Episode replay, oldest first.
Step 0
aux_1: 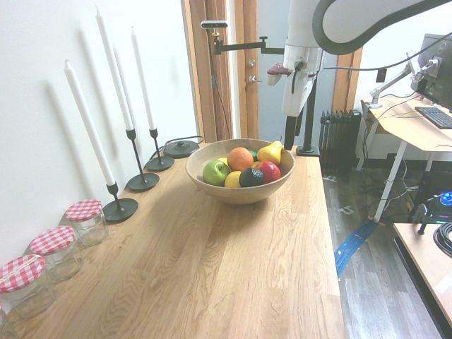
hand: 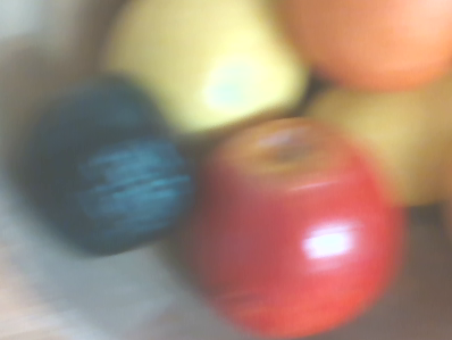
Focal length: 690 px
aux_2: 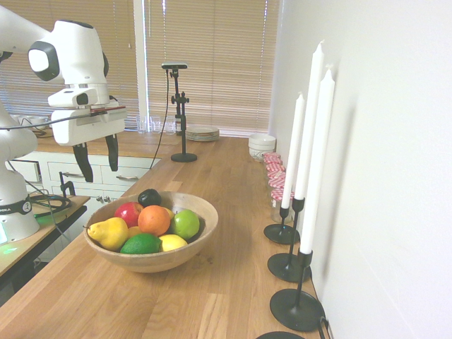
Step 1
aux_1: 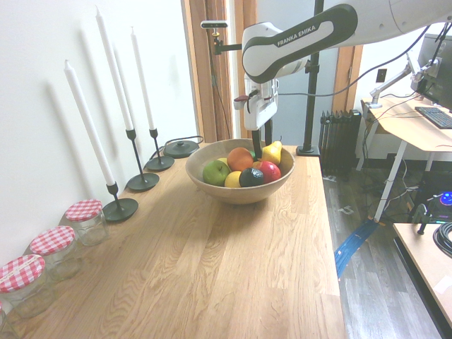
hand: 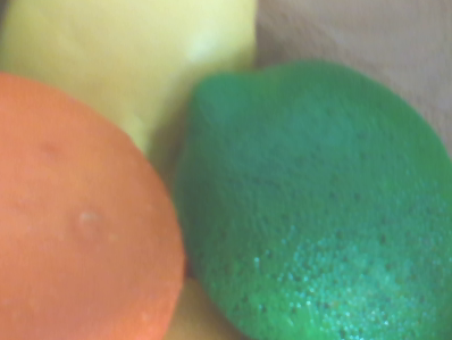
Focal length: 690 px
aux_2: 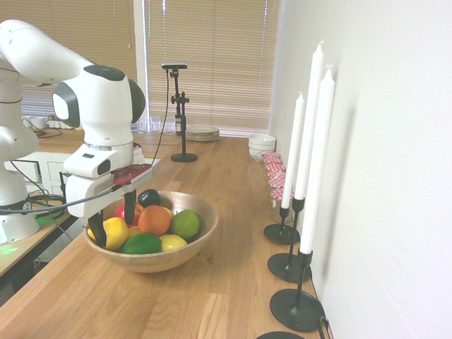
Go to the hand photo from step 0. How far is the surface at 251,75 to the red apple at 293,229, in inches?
Somewhere around 2.4 inches.
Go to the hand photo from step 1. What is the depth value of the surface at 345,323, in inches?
It's roughly 5.2 inches from the lens.
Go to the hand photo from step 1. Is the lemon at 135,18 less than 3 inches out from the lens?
nope
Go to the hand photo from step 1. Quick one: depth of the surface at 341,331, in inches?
5.2 inches from the camera.
